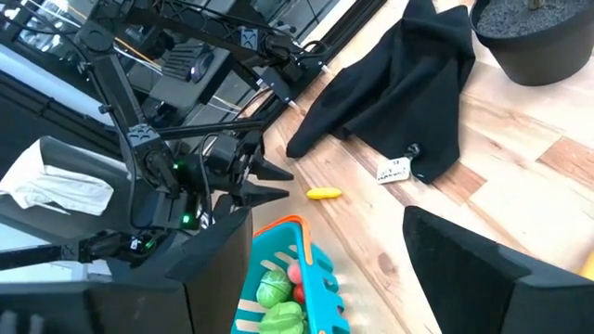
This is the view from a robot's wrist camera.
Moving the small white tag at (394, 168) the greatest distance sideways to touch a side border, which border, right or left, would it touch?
left

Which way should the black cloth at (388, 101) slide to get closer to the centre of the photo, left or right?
left

